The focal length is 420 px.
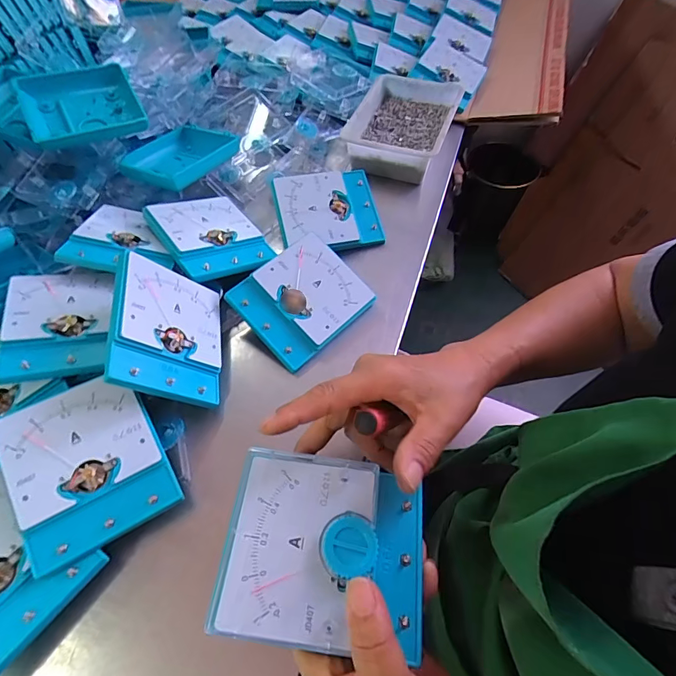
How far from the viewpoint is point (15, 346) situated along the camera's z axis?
1.054 ft

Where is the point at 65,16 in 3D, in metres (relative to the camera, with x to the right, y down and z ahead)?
(-0.368, -0.434, 0.546)

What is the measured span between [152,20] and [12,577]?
696 mm

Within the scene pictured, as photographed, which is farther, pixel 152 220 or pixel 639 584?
pixel 152 220

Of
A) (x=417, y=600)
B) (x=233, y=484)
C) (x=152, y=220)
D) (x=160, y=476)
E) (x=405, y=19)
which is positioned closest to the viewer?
(x=417, y=600)

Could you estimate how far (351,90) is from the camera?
571 mm

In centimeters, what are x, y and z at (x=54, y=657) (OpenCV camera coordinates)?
(-18.2, 20.5, 27.5)

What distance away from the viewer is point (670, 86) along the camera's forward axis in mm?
1081

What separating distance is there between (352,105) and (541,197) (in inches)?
38.52

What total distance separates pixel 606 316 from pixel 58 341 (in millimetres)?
442

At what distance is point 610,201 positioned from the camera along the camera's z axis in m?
1.214

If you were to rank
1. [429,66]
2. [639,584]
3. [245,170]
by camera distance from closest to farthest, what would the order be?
[639,584], [245,170], [429,66]

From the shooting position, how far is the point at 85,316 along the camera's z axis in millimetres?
356

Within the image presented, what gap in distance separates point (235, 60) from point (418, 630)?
73.3 cm

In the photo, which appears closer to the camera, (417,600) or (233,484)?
(417,600)

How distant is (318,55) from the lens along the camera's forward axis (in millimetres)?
608

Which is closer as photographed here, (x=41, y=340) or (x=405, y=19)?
(x=41, y=340)

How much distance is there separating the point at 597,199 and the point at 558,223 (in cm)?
12.2

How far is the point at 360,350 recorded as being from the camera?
409 mm

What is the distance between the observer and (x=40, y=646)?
0.908 ft

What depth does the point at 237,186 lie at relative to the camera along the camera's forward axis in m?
0.517

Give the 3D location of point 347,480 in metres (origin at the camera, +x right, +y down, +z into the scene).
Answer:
(0.005, 0.090, 0.271)

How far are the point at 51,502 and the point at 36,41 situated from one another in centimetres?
57.7
